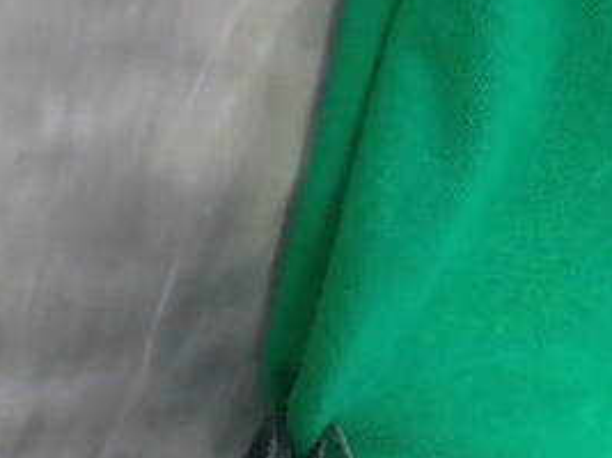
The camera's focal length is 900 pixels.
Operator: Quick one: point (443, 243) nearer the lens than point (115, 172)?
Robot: no
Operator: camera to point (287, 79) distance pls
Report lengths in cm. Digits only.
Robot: 13.1
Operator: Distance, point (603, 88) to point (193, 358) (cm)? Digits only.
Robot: 8.2
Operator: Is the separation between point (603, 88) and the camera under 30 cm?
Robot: yes
